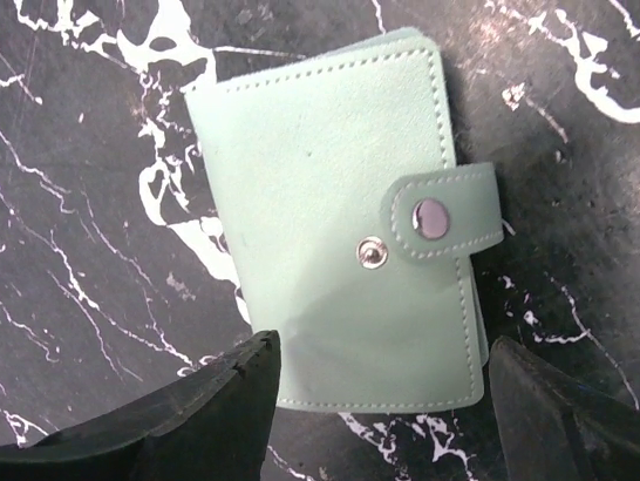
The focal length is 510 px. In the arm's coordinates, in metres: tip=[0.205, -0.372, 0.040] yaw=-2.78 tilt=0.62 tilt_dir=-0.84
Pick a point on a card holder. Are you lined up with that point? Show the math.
Card holder: at (360, 219)
Where the gripper would land if lowered straight down: (384, 343)
Gap right in the picture: about -0.006 m
Gap up in the picture: about 0.038 m
Picture right, in the arm's axes = (cos(yaw), sin(yaw)) = (cos(-2.78), sin(-2.78)) = (-0.935, -0.354)
Picture up, in the arm's axes = (-sin(yaw), cos(yaw)) = (0.354, -0.935)
Move = gap right * picture right + gap up * picture up = -0.006 * (-0.935, -0.354) + 0.038 * (0.354, -0.935) = (0.019, -0.033) m
Target = tip + move = (0.205, -0.372) + (0.019, -0.033) = (0.224, -0.405) m
Distance to move = sqrt(0.019^2 + (-0.033)^2) = 0.038 m
Lined up (within 0.02 m)? 0.038 >= 0.02, so no
